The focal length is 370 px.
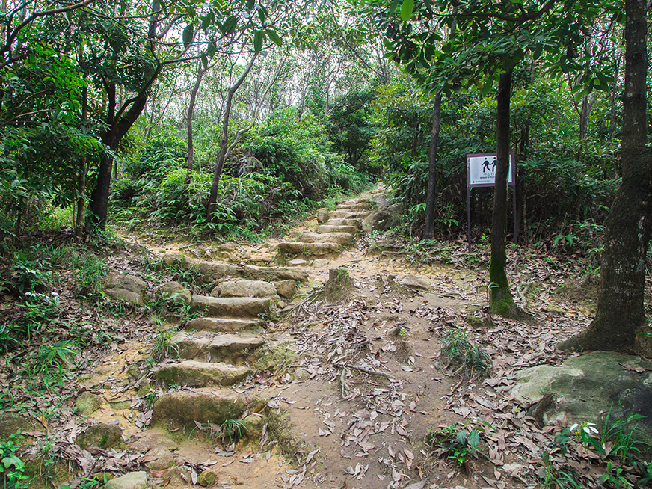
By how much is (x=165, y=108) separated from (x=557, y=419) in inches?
758

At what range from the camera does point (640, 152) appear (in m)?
3.00

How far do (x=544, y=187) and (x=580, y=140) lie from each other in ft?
4.16

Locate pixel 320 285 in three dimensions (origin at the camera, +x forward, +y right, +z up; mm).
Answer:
(5658, -90, -630)

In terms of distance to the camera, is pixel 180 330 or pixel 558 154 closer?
pixel 180 330

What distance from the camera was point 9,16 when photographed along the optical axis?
3.59m

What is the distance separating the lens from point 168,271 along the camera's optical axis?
5.80 meters

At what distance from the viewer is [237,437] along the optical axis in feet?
10.6

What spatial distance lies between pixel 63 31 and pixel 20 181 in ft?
7.77

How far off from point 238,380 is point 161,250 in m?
4.23

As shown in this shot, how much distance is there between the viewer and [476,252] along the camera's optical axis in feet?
21.7

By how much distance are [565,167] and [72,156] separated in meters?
7.85

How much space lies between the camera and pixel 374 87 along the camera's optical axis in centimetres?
1647

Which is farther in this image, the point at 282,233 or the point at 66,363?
the point at 282,233

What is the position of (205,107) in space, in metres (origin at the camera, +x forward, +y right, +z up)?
(21.52, -7.01, 8.00)

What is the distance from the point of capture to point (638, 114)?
3081mm

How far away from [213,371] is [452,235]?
526 centimetres

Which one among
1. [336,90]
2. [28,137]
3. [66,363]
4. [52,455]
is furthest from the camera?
[336,90]

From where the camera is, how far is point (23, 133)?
4088 mm

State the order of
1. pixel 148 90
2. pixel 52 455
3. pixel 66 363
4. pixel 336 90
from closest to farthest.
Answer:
1. pixel 52 455
2. pixel 66 363
3. pixel 148 90
4. pixel 336 90

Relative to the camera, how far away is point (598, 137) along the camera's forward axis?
25.9ft

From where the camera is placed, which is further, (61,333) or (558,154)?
(558,154)

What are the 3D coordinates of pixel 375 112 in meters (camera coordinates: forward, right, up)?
(8.50, 1.12, 3.01)
